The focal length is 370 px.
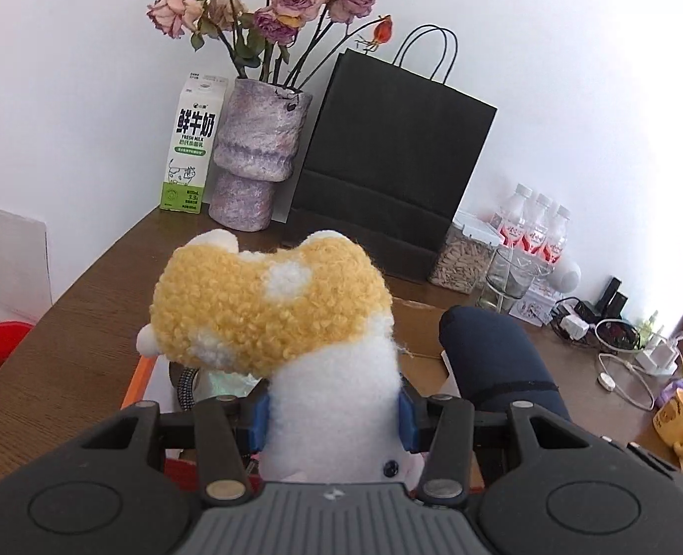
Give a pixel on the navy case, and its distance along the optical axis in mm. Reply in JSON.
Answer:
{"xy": [492, 354], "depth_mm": 187}

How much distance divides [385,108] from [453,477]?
53.7 centimetres

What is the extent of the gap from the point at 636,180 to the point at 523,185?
14.40 inches

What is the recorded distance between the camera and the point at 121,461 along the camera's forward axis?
5.9cm

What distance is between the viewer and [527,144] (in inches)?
24.72

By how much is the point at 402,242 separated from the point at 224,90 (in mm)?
378

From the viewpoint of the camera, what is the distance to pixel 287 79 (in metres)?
0.474

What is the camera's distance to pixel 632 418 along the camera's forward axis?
0.463 metres

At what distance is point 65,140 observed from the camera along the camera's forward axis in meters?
0.579

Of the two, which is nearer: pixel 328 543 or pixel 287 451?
pixel 328 543

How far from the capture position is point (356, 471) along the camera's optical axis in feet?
0.343

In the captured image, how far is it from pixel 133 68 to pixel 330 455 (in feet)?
2.397

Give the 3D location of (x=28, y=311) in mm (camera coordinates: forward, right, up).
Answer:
(766, -886, -86)

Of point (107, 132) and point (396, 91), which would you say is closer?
point (396, 91)

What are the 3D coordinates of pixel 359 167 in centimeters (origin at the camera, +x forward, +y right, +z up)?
(54.5, 2.8, 16.7)

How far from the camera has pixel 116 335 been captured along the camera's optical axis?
305mm

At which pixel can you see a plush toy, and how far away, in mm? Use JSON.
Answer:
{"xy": [283, 316], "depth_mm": 124}

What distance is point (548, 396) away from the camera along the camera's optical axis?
0.560 feet

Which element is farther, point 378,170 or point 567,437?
point 378,170
